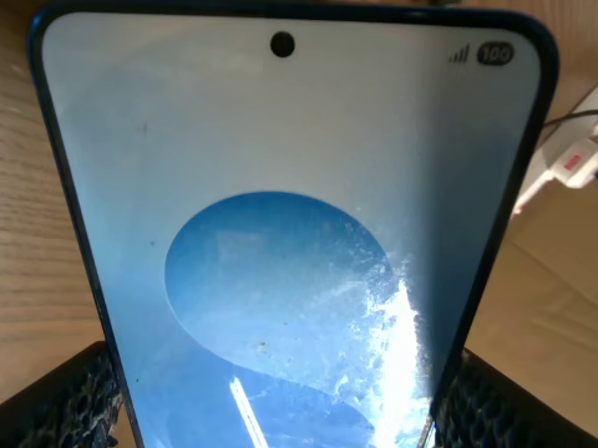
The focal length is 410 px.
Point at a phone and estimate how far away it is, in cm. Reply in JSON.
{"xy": [292, 141], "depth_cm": 6.3}
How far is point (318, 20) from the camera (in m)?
0.055
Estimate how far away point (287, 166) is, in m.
0.065
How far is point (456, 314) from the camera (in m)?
0.076
